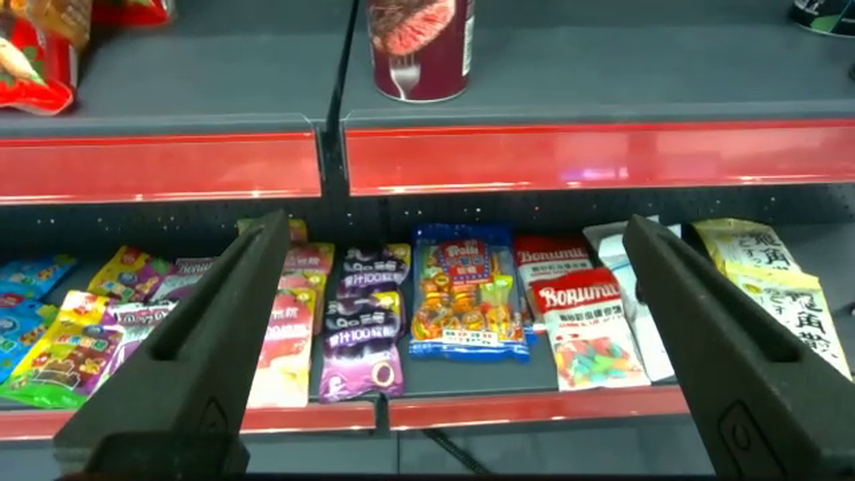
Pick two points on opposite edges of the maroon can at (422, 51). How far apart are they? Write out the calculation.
True span ≈ 5.9 cm
Endpoints: (373, 51), (470, 51)
Span in the image = 470 − 373 = 97 px
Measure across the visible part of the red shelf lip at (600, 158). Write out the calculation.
True span ≈ 3.8 cm
Endpoints: (600, 124), (601, 187)
Span in the image = √((601 − 600)² + (187 − 124)²) = 63 px
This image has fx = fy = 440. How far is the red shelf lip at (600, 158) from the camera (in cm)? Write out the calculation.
Distance = focal length × true span ÷ span in the image = 440 × 3.8 ÷ 63 = 26.5 cm
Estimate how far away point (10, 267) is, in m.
0.67
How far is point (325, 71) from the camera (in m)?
0.30
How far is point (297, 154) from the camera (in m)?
0.26
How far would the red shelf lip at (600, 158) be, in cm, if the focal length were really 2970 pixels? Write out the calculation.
Distance = focal length × true span ÷ span in the image = 2970 × 3.8 ÷ 63 = 179.1 cm
